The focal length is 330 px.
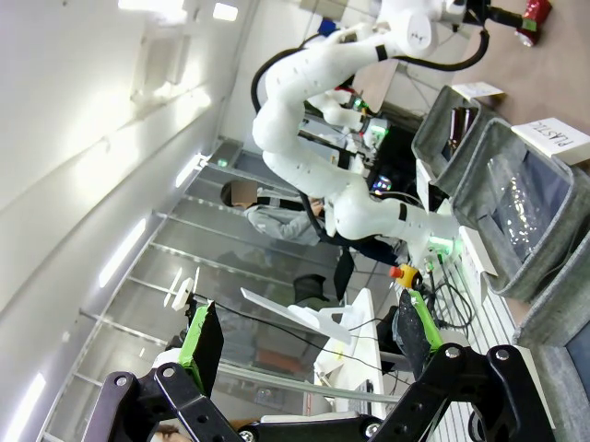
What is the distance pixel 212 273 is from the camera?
145.03 inches

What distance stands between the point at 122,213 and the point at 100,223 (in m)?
0.400

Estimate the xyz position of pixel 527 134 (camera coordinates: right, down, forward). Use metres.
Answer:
(0.372, -0.148, 0.433)

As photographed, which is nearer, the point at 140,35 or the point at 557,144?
the point at 557,144

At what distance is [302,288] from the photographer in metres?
3.290

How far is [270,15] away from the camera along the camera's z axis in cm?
493.0

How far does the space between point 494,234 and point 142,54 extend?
2.840 meters

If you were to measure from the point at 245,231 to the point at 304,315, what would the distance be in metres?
3.407

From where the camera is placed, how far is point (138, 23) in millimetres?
2081

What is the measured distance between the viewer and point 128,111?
252.3cm

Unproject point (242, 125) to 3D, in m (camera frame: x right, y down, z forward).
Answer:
(-0.955, -1.862, 5.917)

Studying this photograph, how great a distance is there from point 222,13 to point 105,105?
252.0 centimetres

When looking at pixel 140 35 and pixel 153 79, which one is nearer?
pixel 140 35

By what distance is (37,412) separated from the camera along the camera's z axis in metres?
1.714

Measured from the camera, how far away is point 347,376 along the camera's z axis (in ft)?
3.787

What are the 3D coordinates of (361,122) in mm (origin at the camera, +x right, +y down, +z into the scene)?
(397, -624, 1915)

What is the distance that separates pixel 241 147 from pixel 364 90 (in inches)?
162.90

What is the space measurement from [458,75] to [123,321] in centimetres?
308.0

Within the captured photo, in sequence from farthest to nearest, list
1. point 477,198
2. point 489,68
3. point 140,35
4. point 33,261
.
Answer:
point 140,35, point 33,261, point 489,68, point 477,198

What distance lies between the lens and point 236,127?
5.930 meters

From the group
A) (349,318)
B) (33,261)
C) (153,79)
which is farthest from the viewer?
(153,79)

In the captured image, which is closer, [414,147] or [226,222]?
[414,147]

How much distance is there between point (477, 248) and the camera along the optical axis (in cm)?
53.8
